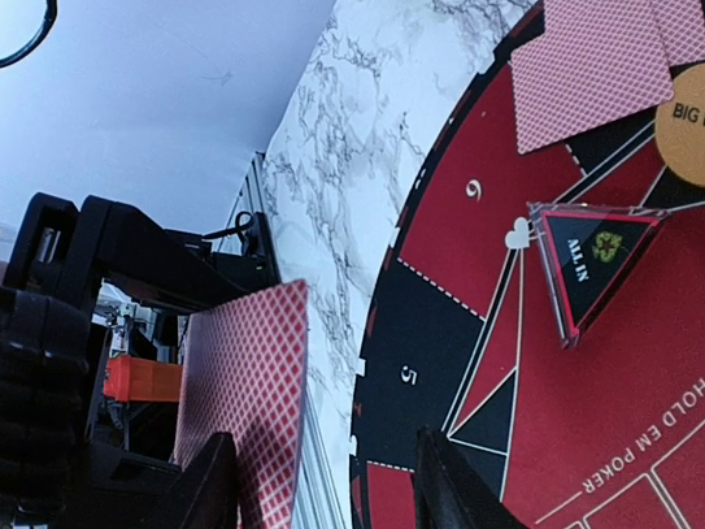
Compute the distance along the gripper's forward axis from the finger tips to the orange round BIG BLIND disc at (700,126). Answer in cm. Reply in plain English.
The approach depth from the fingertips to the orange round BIG BLIND disc at (700,126) is about 6.3 centimetres.
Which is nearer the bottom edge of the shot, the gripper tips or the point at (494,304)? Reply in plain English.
The gripper tips are nearer the bottom of the shot than the point at (494,304).
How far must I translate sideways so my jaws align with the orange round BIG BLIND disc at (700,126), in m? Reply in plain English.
Compared with the fingertips, the orange round BIG BLIND disc at (700,126) sits off to the side by 0.139 metres to the right.
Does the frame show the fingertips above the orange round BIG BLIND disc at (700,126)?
No.
